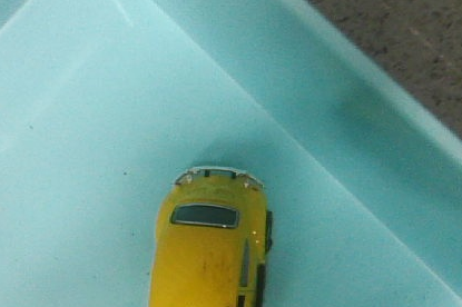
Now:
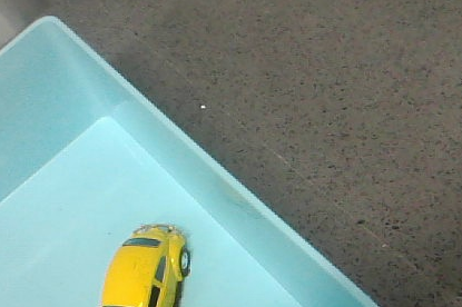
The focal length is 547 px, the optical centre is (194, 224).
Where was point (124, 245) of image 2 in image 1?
[173, 220]
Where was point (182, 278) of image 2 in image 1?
[264, 258]
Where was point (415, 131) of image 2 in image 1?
out of view
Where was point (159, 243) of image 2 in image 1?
[235, 215]
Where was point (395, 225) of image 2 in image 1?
out of view
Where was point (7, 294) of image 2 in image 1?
out of view
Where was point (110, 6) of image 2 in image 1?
out of view
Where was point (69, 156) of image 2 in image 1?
[35, 22]
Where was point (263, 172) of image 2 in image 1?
[385, 62]
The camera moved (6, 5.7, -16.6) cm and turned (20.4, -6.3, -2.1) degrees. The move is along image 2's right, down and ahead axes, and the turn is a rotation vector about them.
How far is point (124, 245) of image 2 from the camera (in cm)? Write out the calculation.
Match in image 1: (173, 220)
Lens distortion: small
Without the rotation = (173, 220) rotated by (-20.4, 6.3, 2.1) degrees = (231, 424)
Parallax in y = 424 - 245 = 179 px
Pixels from centre = 424 - 224 = 200 px
Depth = (focal length * move down - pixels from centre * move ahead) / parallax = (547 * 5.7 - 200 * (-16.6)) / 179 = (3117.9 - (-3320)) / 179 = 6437.9 / 179 = 36.0 cm
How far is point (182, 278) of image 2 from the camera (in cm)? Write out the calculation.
Match in image 1: (264, 258)
Lens distortion: small
Without the rotation = (264, 258) rotated by (-20.4, 6.3, 2.1) degrees = (331, 475)
Parallax in y = 475 - 278 = 197 px
Pixels from centre = 475 - 224 = 251 px
Depth = (focal length * move down - pixels from centre * move ahead) / parallax = (547 * 5.7 - 251 * (-16.6)) / 197 = (3117.9 - (-4166.6)) / 197 = 7284.5 / 197 = 37.0 cm
